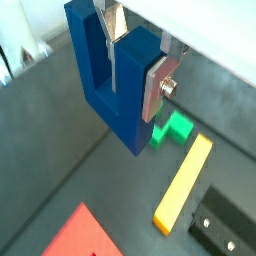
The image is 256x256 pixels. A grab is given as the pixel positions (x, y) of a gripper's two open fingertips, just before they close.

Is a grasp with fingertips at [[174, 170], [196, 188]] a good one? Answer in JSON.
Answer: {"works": true}

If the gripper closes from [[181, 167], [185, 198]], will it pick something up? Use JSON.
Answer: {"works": false, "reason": "too_narrow"}

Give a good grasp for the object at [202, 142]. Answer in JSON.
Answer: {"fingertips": [[172, 172], [194, 193]]}

